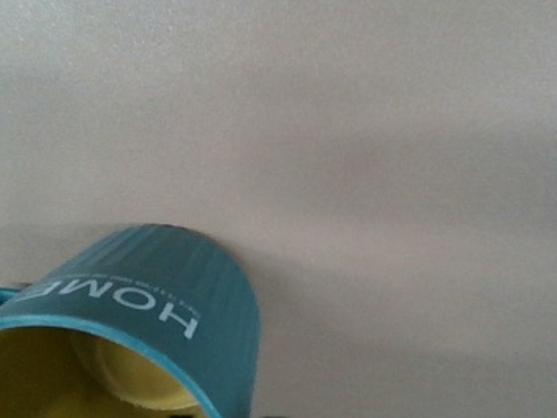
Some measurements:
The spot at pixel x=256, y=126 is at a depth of 0.211 m.
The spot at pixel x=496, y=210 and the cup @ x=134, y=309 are 0.133 m apart.
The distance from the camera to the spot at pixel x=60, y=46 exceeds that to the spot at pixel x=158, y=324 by 0.070 m.
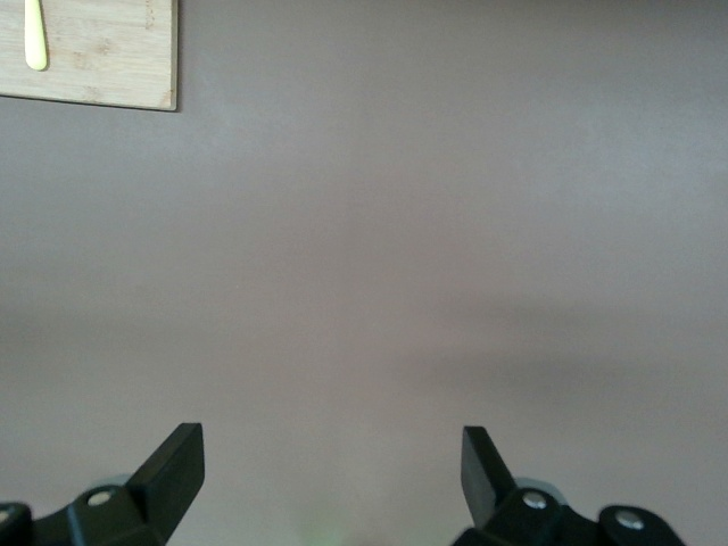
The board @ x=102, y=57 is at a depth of 0.526 m.
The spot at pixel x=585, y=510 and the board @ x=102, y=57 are 0.902 m apart.
